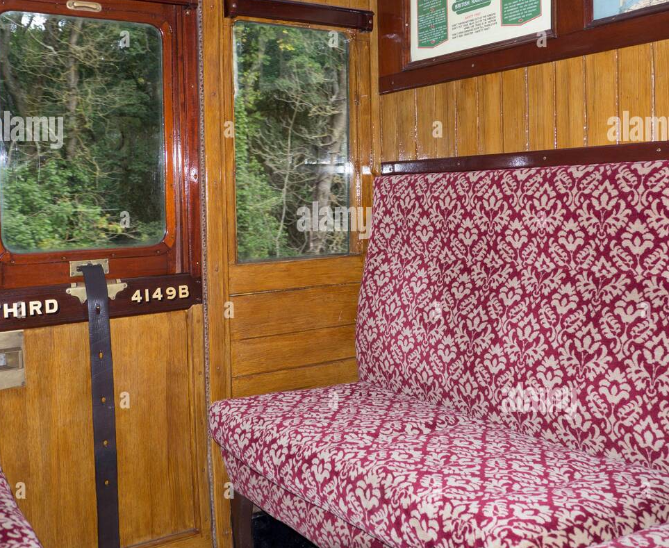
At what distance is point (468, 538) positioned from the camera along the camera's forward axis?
73.2 inches

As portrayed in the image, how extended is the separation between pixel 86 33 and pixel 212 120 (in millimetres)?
626

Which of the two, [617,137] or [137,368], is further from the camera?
[137,368]

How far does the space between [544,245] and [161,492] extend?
1920 millimetres

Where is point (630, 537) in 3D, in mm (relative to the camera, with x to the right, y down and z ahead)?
(714, 636, 1783)

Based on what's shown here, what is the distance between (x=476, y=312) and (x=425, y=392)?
1.33 ft

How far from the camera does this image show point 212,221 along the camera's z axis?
10.7 feet

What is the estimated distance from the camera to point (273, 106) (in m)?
3.43

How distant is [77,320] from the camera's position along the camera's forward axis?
117 inches

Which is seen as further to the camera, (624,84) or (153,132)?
(153,132)

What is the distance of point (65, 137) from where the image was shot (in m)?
2.94

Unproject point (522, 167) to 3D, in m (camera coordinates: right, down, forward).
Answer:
(0.75, -0.43, 2.93)

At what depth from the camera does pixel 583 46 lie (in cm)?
266

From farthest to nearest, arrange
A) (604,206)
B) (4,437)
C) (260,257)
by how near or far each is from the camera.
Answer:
(260,257) > (4,437) > (604,206)

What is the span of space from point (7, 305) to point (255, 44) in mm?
1587

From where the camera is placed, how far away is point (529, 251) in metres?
2.63

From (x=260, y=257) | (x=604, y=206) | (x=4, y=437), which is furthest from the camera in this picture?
(x=260, y=257)

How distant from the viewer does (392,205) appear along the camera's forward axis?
332 centimetres

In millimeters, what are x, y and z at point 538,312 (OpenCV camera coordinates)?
(708, 132, 2542)

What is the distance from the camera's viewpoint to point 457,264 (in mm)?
2932

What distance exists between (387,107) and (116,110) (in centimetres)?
136

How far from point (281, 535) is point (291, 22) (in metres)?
2.40
